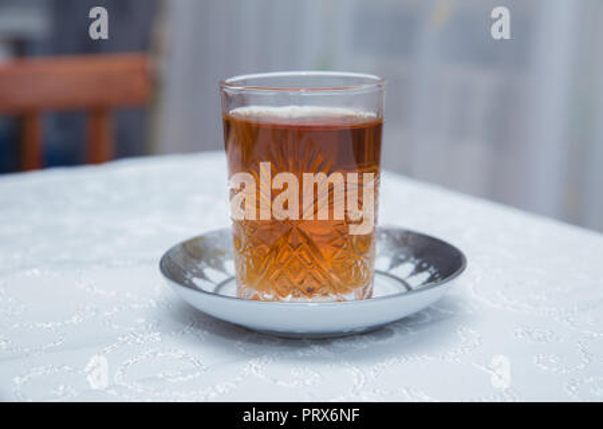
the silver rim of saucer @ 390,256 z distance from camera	0.542 m
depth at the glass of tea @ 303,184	0.475 m
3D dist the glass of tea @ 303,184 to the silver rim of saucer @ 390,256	0.085 m
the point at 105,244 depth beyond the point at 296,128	0.120 m
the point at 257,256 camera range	0.486 m
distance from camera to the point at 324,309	0.431 m
